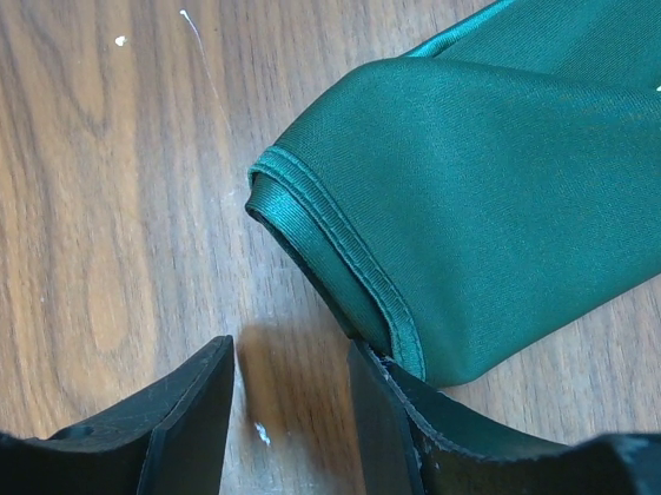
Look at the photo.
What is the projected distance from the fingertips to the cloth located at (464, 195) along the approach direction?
1.7 cm
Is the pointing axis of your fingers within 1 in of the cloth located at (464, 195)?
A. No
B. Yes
A. No
